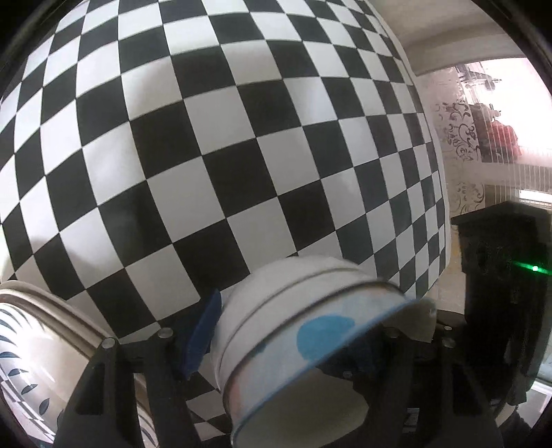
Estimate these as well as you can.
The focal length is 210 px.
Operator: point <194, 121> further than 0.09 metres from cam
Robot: yes
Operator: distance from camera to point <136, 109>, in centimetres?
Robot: 10.7 centimetres
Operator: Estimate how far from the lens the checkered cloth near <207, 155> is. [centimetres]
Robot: 13.6 centimetres
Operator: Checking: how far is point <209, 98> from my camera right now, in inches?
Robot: 5.1 inches
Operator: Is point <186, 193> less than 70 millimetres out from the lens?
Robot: no
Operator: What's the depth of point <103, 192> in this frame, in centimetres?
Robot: 10.7 centimetres
